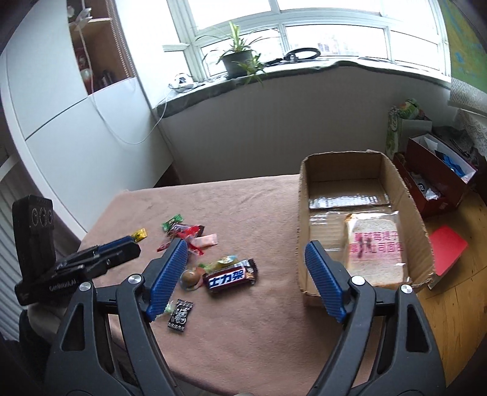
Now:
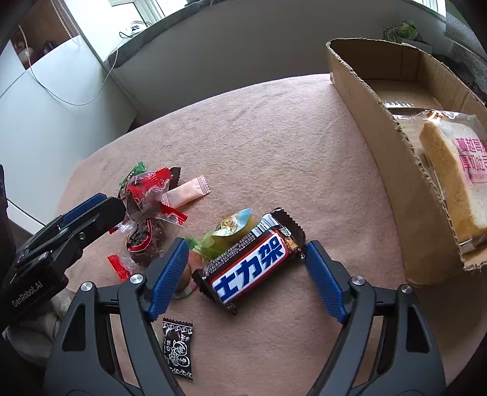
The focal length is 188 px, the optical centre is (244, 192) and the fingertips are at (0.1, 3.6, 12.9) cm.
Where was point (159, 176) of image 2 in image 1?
[193, 230]
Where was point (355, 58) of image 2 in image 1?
[324, 167]
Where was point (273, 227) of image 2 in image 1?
[245, 266]
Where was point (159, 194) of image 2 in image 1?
[191, 238]
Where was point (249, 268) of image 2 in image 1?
[226, 278]
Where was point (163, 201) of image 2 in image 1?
[192, 242]
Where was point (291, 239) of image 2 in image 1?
[251, 273]
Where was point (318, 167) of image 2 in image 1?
[274, 241]
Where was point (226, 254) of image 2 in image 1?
[219, 270]
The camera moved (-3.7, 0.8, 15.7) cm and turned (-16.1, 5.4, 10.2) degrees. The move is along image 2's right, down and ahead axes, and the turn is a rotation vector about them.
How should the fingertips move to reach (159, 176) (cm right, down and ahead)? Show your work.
Match in image 1: (193, 230)
Lens distortion: too large to triangulate
Depth: about 15.7 cm
Right of the camera: about -7.7 cm
Down from the camera: about -1.4 cm
Offset = (right, down, depth) - fingertips = (-7.7, -1.4, 15.7) - (0.1, 3.6, 12.9) = (-7.8, -5.0, 2.8) cm
Between the fingers? no
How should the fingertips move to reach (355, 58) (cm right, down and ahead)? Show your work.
Match in image 1: (324, 167)
Lens distortion: too large to triangulate
Depth: about 16.4 cm
Right of the camera: about 14.5 cm
Down from the camera: about -17.5 cm
Offset = (right, down, depth) - fingertips = (14.5, -17.5, 16.4) - (0.1, 3.6, 12.9) = (14.4, -21.1, 3.5) cm
Between the fingers? no
